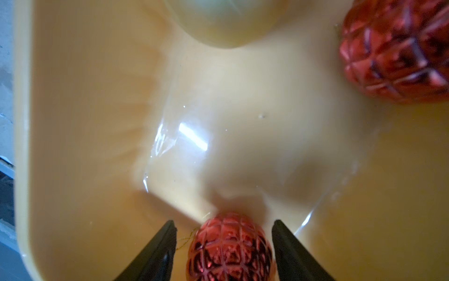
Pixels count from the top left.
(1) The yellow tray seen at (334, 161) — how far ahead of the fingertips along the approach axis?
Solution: About 2.5 centimeters
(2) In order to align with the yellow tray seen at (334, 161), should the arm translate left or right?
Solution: Right
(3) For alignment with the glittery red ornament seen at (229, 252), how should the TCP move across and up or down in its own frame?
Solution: Right by 0.3 centimeters / down by 0.3 centimeters
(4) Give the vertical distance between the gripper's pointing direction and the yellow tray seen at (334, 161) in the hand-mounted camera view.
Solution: Up by 3.0 centimeters
